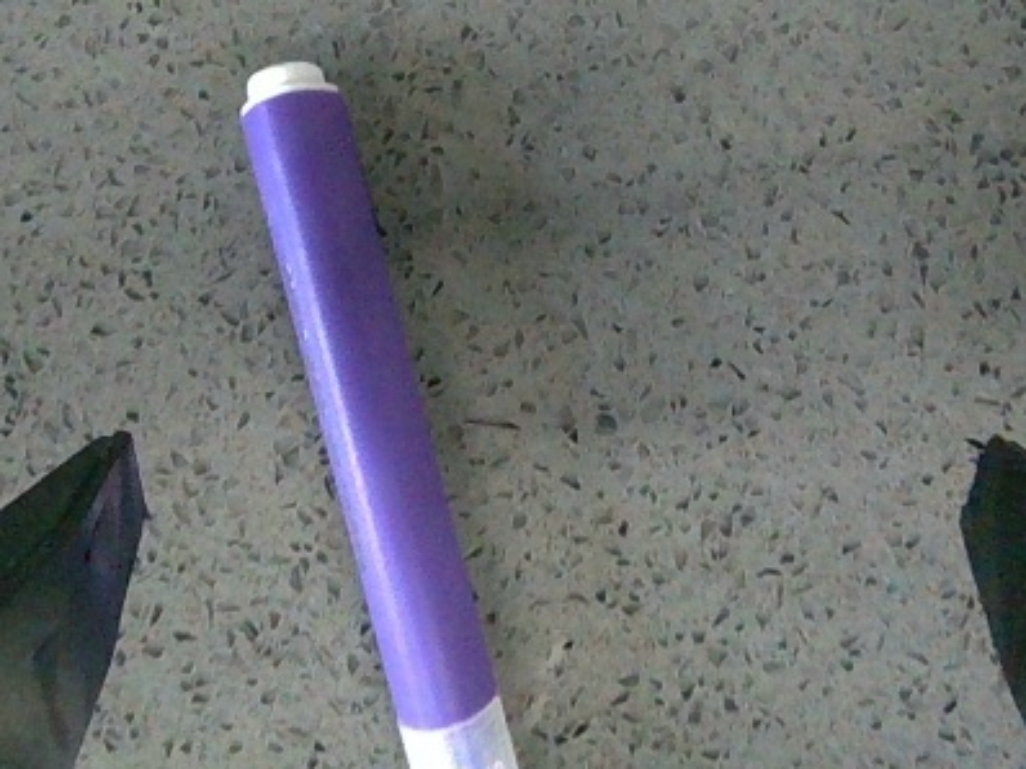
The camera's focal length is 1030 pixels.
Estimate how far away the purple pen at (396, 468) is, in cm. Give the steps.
Real size ≈ 1.5 cm
Endpoints: (335, 485), (435, 459)
Apparent size = sqrt((435 - 335)^2 + (485 - 459)^2) = 103 px
Distance from the camera = focal length * real size / apparent size = 1030 * 1.5 / 103 = 15.0 cm
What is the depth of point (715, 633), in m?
0.158
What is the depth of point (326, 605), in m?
0.159
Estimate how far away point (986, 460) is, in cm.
10.0
